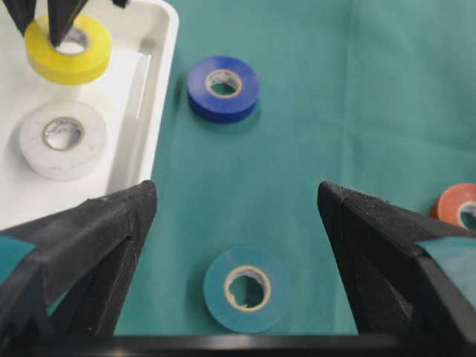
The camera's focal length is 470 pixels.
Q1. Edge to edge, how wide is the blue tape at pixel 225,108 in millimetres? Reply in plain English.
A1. From the image, the width of the blue tape at pixel 225,108 is estimated at 73 millimetres.

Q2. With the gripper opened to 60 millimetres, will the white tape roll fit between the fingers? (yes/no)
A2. No

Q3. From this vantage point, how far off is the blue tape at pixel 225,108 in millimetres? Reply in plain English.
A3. The image puts the blue tape at pixel 225,108 at a depth of 468 millimetres.

